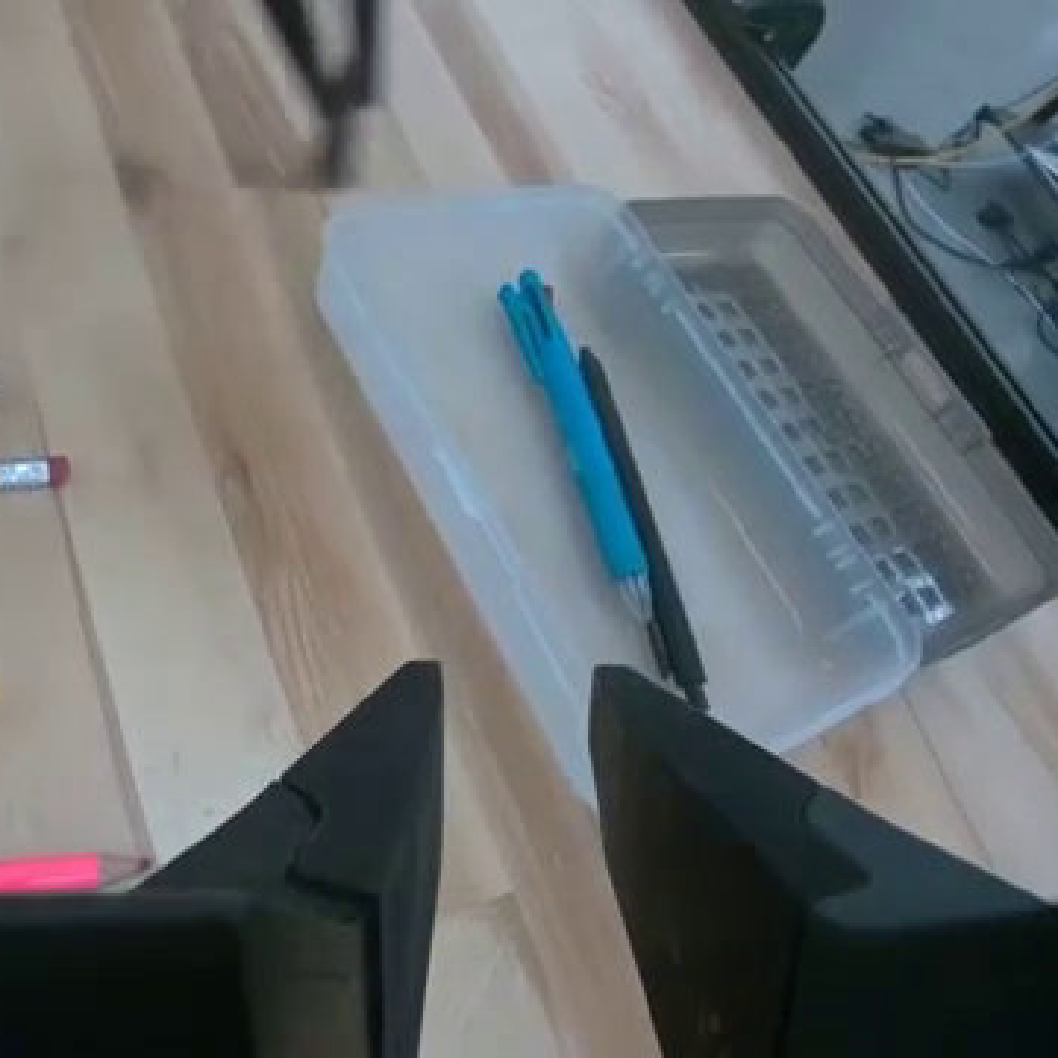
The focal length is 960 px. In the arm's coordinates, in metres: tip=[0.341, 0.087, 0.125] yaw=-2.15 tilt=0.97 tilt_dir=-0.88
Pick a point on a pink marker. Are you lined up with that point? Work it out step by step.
Pink marker: at (110, 868)
Going straight down, the gripper lands at: (226, 911)
Error right in the picture ~ -0.027 m
Error up in the picture ~ 0.007 m
Picture right, in the arm's axes = (cos(yaw), sin(yaw)) = (cos(-2.15), sin(-2.15)) = (-0.547, -0.837)
Picture up, in the arm's axes = (-sin(yaw), cos(yaw)) = (0.837, -0.547)
Move = error right * picture right + error up * picture up = -0.027 * (-0.547, -0.837) + 0.007 * (0.837, -0.547) = (0.021, 0.019) m
Goal = tip + move = (0.341, 0.087) + (0.021, 0.019) = (0.362, 0.106) m
Distance to move = sqrt(0.021**2 + 0.019**2) = 0.028 m
Lined up (within 0.02 m)? 0.028 >= 0.02, so no
